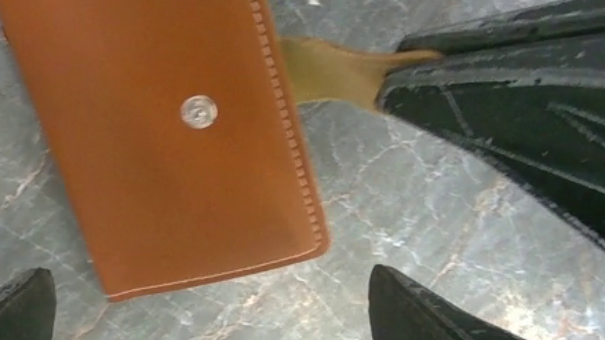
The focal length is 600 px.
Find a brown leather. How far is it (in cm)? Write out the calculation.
Location: (137, 21)
Endpoints: (47, 139), (285, 68)
Apparent span = sqrt((285 - 47)^2 + (139 - 68)^2) = 248 px
True span: about 7.2 cm
Depth = focal length * true span / apparent span = 600 * 7.2 / 248 = 17.4 cm
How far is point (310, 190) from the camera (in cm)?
17.0
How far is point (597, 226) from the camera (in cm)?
13.7
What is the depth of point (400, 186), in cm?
22.8
